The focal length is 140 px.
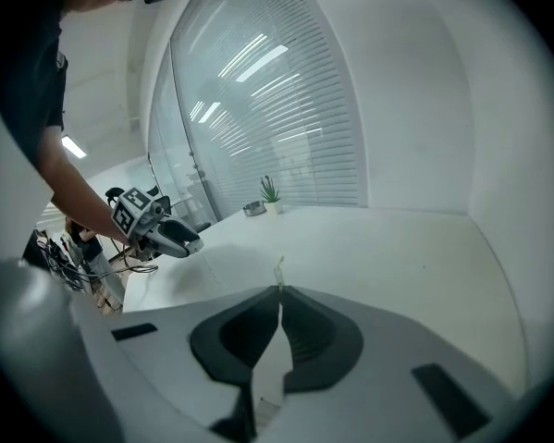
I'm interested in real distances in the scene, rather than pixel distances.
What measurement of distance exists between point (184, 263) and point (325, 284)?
375 mm

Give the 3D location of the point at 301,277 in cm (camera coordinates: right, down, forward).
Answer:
(3.8, 9.0, 21.2)

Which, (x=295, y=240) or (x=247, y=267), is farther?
(x=295, y=240)

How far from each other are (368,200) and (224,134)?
72.6cm

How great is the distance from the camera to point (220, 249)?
37.3 centimetres

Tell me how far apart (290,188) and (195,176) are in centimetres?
93.0

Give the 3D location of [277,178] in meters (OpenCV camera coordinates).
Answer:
(0.000, -0.180, 0.561)

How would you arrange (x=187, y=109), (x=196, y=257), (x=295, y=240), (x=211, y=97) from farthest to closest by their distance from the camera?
(x=187, y=109) → (x=211, y=97) → (x=196, y=257) → (x=295, y=240)

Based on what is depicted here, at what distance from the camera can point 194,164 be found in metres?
0.970

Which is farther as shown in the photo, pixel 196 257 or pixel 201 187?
pixel 201 187

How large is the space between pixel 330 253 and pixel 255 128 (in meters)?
0.547

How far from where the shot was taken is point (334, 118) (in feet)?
1.064

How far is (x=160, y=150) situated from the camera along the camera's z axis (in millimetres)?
1618

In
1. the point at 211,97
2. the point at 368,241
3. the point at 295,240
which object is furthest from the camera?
the point at 211,97

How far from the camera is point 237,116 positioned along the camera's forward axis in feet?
1.745

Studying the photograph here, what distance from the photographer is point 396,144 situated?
0.803ft

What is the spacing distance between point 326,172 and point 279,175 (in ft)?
0.639

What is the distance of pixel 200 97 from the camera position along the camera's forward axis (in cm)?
61.2

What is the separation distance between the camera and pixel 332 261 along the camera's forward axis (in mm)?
224

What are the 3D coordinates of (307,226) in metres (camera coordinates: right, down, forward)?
(0.081, 0.012, 0.363)

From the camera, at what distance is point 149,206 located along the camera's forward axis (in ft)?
0.830

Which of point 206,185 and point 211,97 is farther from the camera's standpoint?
point 206,185

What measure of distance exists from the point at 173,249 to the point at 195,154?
97.4cm
